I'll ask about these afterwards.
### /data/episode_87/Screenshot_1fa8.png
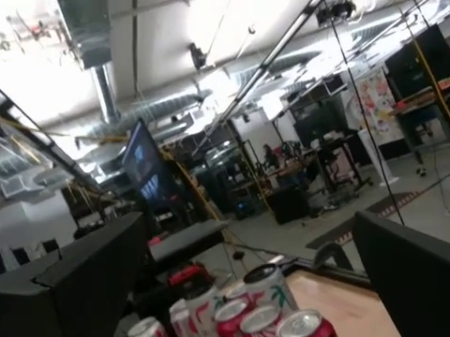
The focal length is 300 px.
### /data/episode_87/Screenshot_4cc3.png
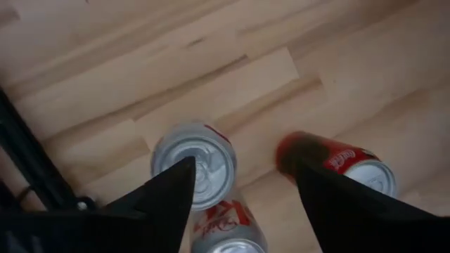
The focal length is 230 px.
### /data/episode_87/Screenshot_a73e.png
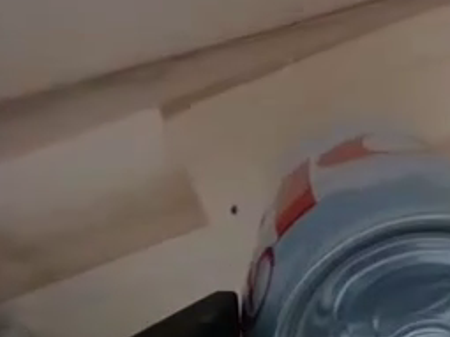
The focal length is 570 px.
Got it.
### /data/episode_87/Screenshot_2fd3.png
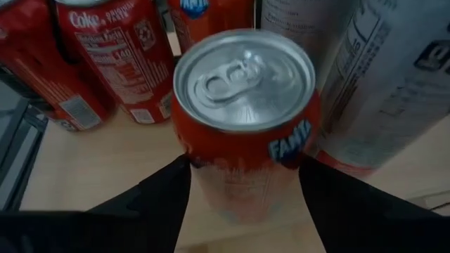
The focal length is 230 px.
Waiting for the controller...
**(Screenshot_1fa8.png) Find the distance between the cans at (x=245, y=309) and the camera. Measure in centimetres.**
43

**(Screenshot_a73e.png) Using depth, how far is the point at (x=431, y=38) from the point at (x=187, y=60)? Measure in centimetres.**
8

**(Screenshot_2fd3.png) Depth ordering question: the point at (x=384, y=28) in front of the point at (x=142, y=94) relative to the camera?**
yes

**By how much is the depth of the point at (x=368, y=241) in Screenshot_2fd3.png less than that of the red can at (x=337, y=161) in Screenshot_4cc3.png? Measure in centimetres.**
13

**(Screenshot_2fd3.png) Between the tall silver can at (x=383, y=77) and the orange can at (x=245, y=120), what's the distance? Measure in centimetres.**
6

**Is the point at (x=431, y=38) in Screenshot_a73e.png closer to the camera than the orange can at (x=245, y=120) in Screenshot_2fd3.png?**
no

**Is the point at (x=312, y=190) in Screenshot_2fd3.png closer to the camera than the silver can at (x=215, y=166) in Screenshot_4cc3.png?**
yes

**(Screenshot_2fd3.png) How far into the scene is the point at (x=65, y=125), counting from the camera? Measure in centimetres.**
21

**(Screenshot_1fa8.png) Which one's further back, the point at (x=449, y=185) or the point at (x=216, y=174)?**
point at (x=216, y=174)

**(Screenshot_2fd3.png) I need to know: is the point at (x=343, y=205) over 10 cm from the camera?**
no

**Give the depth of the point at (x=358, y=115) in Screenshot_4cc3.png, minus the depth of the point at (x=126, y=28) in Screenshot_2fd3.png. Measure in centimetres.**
16

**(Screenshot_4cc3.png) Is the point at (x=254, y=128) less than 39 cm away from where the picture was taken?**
yes

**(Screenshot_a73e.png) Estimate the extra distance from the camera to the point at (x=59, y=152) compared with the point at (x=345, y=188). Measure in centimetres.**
11

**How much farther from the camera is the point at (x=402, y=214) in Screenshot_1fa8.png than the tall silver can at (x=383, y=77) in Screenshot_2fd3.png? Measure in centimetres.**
314

